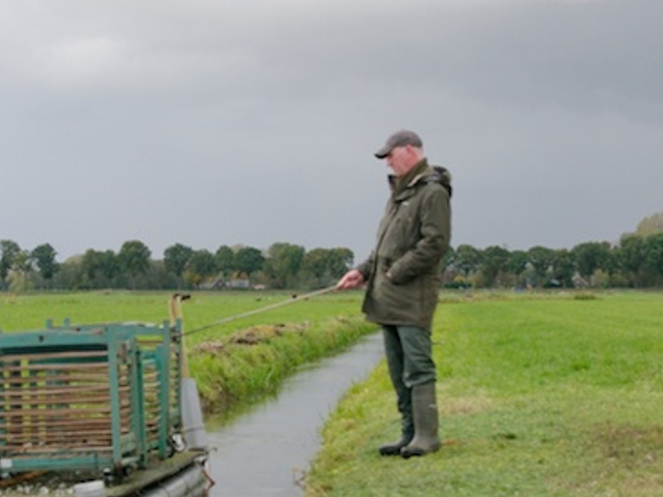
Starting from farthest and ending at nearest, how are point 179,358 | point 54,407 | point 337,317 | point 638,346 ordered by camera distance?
point 337,317, point 638,346, point 179,358, point 54,407

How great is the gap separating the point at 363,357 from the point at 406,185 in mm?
31844

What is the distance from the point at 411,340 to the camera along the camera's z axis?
1520cm

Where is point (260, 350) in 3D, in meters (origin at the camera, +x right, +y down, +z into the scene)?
(-1.75, 2.52, 36.99)

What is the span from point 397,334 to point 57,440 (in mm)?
3676

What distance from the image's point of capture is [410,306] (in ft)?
50.5

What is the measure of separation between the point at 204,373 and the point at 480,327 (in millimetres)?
29922

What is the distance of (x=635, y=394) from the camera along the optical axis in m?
22.1

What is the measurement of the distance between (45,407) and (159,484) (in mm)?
1876

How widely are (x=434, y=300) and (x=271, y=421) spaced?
10938mm

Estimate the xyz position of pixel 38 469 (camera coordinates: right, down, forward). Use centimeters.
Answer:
(-281, 212, 1420)

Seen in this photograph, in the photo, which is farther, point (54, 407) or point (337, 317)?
point (337, 317)

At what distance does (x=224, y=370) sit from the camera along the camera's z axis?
100ft

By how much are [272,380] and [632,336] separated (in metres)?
14.4

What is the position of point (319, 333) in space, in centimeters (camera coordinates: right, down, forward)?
(-42, 292, 5172)

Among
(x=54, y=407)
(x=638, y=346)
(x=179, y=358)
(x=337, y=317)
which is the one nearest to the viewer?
(x=54, y=407)

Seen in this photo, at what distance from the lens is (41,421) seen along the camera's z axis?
14.2 m

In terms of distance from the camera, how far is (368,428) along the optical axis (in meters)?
19.7

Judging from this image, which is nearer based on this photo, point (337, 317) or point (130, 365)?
point (130, 365)

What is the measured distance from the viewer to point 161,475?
15416 mm

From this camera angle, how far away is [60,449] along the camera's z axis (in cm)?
1432

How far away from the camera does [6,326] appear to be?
51.4 metres

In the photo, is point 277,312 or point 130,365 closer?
point 130,365
